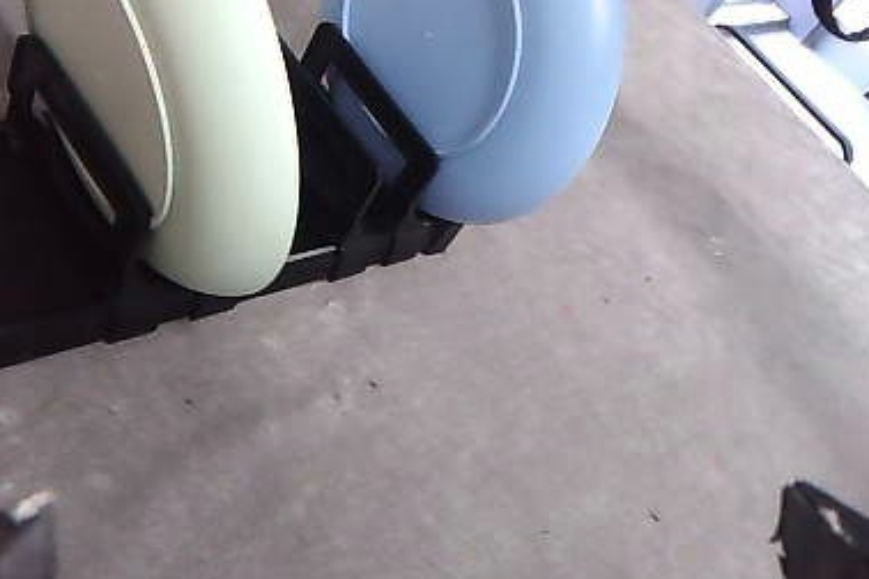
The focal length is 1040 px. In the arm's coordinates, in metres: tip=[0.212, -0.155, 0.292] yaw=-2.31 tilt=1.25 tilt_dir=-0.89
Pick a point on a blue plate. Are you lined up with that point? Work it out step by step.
Blue plate: at (472, 42)
Going straight down, the gripper lands: below the picture
Gap right in the picture ≈ 0.079 m
Gap up in the picture ≈ 0.371 m
Picture right, in the arm's axes = (cos(yaw), sin(yaw)) = (cos(-2.31), sin(-2.31)) = (-0.674, -0.739)
Picture up, in the arm's axes = (-sin(yaw), cos(yaw)) = (0.739, -0.674)
Move = gap right * picture right + gap up * picture up = 0.079 * (-0.674, -0.739) + 0.371 * (0.739, -0.674) = (0.221, -0.308) m
Target = tip + move = (0.212, -0.155) + (0.221, -0.308) = (0.433, -0.463) m
Length of the move = sqrt(0.221^2 + (-0.308)^2) = 0.379 m
Lined up (within 0.02 m)? 0.379 >= 0.02, so no
